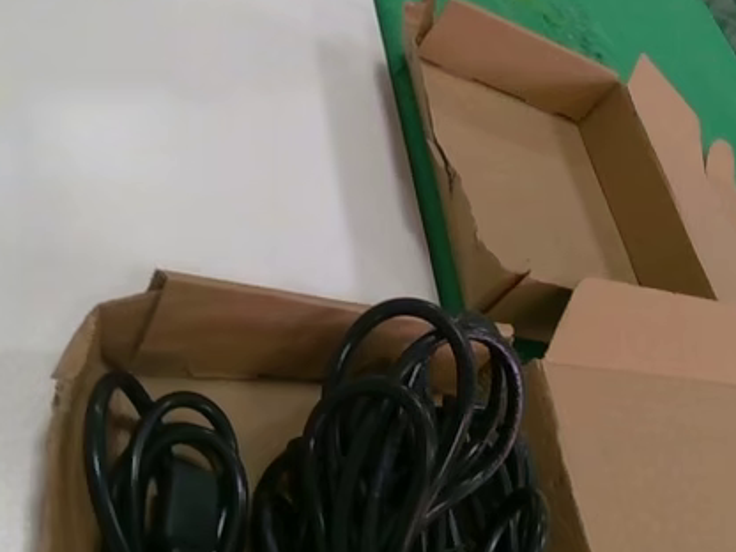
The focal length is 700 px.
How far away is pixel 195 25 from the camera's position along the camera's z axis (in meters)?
0.447

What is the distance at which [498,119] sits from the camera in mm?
543

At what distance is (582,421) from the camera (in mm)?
330

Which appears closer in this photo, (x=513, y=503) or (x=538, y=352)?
(x=513, y=503)

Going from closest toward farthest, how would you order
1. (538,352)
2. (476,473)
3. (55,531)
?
(55,531)
(476,473)
(538,352)

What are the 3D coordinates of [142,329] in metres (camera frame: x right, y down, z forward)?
(-0.087, 0.021, 0.268)

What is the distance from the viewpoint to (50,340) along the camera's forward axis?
0.943 feet

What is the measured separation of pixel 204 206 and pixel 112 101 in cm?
7.8

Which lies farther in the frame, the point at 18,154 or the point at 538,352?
the point at 538,352

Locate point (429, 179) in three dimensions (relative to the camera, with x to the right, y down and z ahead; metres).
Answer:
(0.038, -0.060, 0.439)

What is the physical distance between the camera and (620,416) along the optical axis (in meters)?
0.344

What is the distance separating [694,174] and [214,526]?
1.827 feet

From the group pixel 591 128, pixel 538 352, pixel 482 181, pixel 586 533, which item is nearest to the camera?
pixel 586 533

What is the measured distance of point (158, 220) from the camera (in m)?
0.347

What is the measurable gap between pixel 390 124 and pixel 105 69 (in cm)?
18.5

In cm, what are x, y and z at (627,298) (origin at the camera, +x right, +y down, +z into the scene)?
(14.1, 1.2, 37.5)

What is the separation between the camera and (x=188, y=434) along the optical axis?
0.250 m

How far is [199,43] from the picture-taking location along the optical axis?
1.439ft

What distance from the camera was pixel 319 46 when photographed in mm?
495

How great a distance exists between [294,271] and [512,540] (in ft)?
0.593

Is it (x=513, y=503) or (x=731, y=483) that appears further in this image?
(x=731, y=483)

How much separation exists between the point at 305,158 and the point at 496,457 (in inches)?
9.18

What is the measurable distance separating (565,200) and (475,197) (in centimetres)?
9.4
